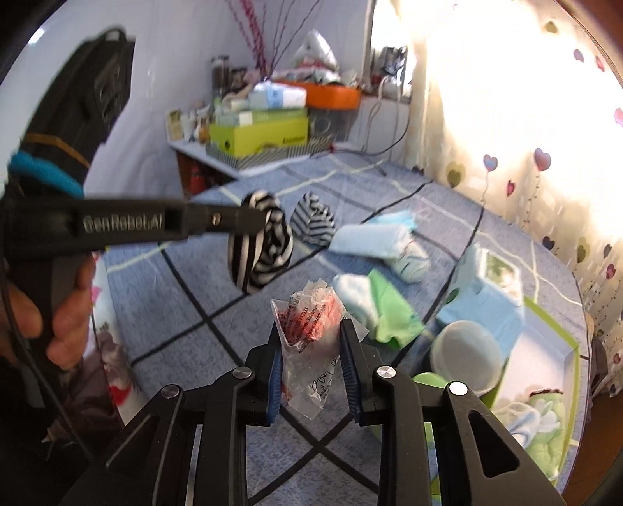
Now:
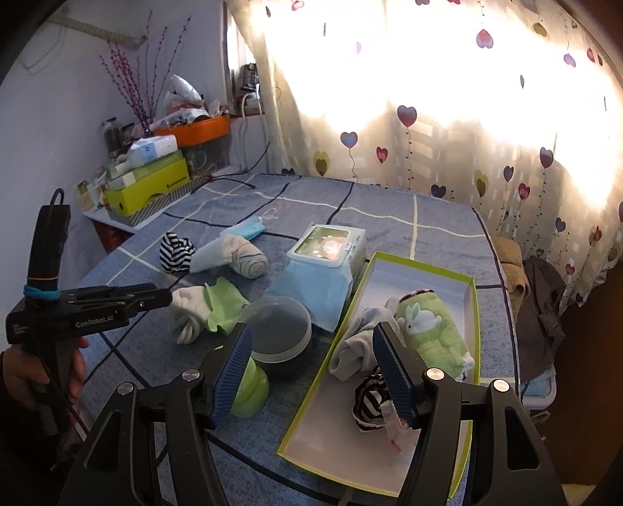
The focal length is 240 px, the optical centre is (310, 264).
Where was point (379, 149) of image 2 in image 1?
[509, 182]
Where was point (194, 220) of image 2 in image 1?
[325, 188]
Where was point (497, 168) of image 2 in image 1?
[599, 242]
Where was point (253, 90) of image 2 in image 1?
[393, 75]
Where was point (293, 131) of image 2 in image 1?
[433, 132]
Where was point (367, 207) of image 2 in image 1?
[498, 239]
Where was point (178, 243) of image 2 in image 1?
[318, 209]
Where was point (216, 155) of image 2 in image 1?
[338, 127]
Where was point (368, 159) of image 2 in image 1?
[498, 188]
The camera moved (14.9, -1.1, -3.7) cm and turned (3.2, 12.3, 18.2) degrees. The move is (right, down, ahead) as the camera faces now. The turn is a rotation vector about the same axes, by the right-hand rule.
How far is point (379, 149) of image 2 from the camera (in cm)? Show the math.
Match in image 1: (509, 182)
Lens distortion: too large to triangulate
Depth: about 61.0 cm
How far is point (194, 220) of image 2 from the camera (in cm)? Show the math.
Match in image 1: (325, 188)
Lens distortion: too large to triangulate
Depth: about 49.7 cm
